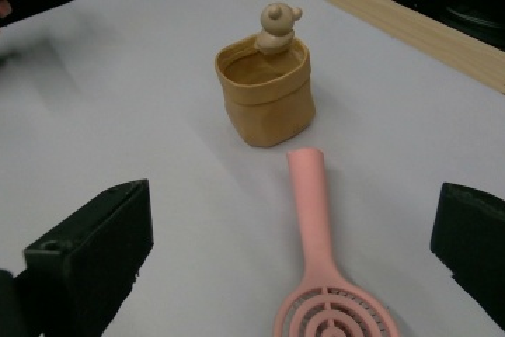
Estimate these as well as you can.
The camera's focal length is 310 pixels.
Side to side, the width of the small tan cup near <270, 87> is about 7.1 cm.
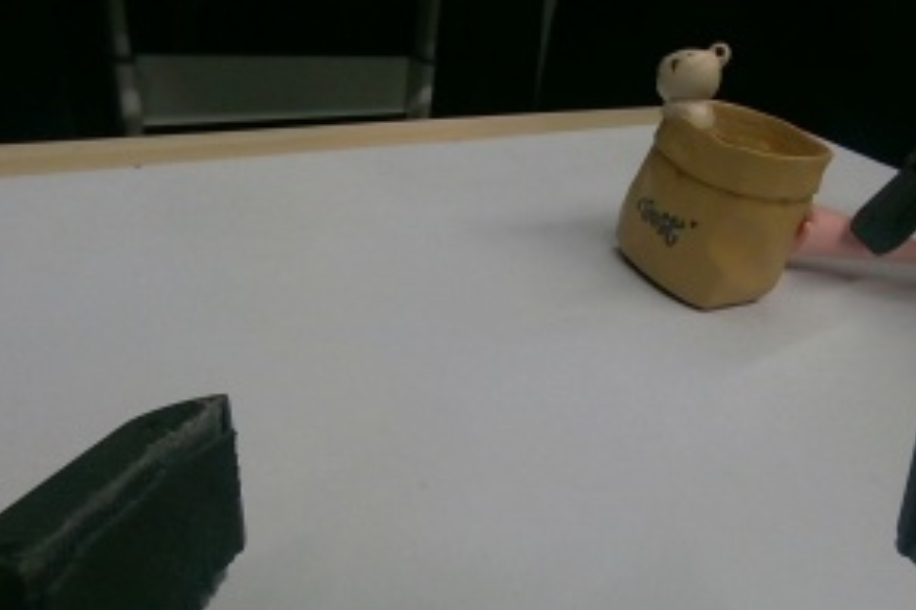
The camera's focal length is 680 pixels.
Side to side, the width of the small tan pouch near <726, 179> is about 7.9 cm.
